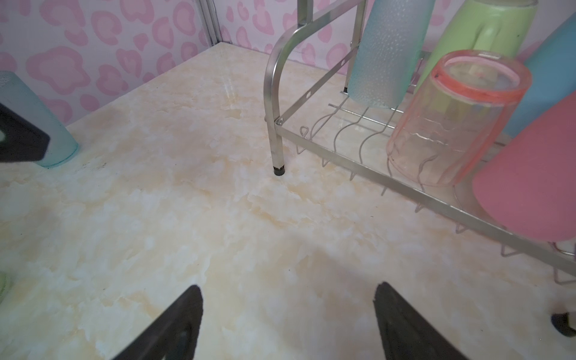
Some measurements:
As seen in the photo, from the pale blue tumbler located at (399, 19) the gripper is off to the left.
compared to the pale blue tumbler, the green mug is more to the right in this shot.
